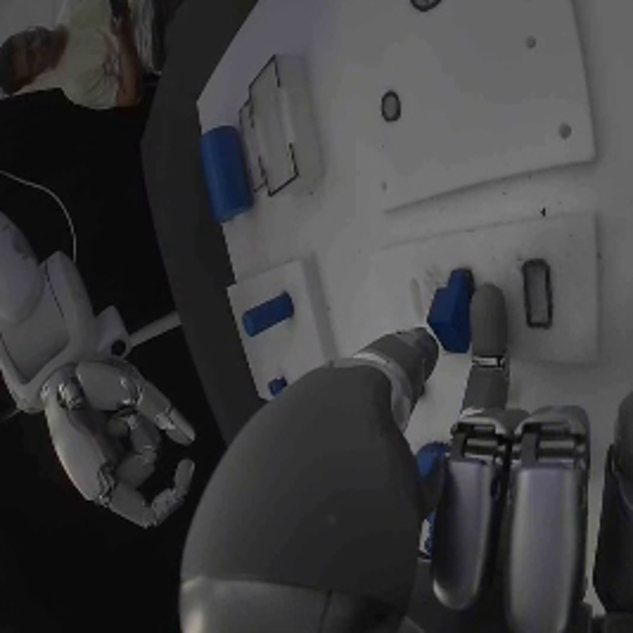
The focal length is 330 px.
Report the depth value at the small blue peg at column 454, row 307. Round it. 13 cm
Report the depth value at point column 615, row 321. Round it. 9 cm
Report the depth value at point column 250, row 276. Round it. 33 cm
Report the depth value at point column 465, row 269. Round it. 14 cm
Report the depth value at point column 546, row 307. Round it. 11 cm
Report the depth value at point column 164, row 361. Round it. 141 cm
